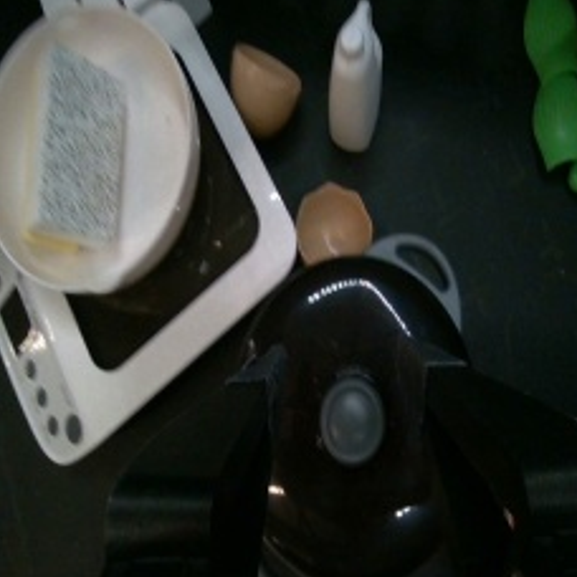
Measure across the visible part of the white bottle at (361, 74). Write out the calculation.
Real size ≈ 2.9 cm
Edges: (330, 74), (380, 74)
Size in pixels = 380 - 330 = 50 px
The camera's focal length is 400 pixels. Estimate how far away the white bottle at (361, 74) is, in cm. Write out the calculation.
Depth = focal length · real size / size in pixels = 400 · 2.9 / 50 = 23.2 cm
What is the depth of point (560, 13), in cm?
26.9
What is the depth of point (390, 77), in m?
0.284
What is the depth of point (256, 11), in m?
0.303
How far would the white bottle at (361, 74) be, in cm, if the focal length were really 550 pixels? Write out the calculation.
Depth = focal length · real size / size in pixels = 550 · 2.9 / 50 = 31.9 cm
